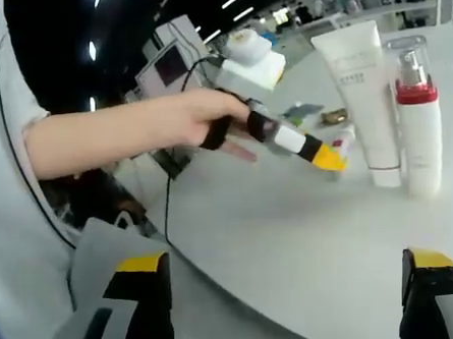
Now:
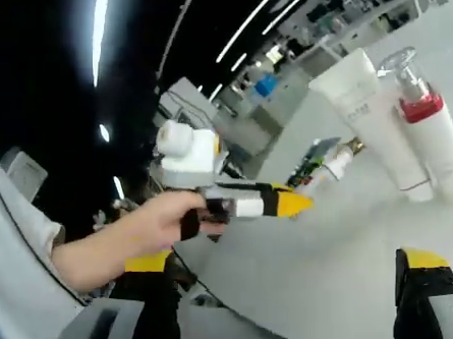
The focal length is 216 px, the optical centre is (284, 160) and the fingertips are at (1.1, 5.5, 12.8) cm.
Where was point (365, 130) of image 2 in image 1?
[354, 98]
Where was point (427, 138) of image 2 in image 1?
[411, 124]
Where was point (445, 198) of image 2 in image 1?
[410, 189]
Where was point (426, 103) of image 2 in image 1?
[420, 90]
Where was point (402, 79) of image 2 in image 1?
[405, 61]
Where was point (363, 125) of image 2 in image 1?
[353, 92]
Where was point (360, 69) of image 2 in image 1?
[367, 40]
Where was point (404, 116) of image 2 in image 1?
[396, 96]
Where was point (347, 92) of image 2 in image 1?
[348, 56]
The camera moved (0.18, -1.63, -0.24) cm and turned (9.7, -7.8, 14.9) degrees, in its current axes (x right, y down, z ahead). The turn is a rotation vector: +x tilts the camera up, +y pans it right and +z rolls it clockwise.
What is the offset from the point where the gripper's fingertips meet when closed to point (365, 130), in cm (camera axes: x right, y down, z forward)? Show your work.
In image 1: (354, 98)
Lens distortion: too large to triangulate
Depth: about 19.1 cm
Right of the camera: about 7.6 cm
Down from the camera: about -2.8 cm
Offset = (right, down, depth) - fingertips = (7.6, -2.8, 19.1) - (1.1, 5.5, 12.8) = (6.5, -8.3, 6.3) cm
Would closing now pinch that exact spot? no
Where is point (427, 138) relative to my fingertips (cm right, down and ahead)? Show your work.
In image 1: (411, 124)
Lens distortion: too large to triangulate
Depth: about 15.1 cm
Right of the camera: about 11.8 cm
Down from the camera: about -1.8 cm
Offset = (right, down, depth) - fingertips = (11.8, -1.8, 15.1) - (1.1, 5.5, 12.8) = (10.7, -7.3, 2.3) cm
Would closing now pinch that exact spot? no
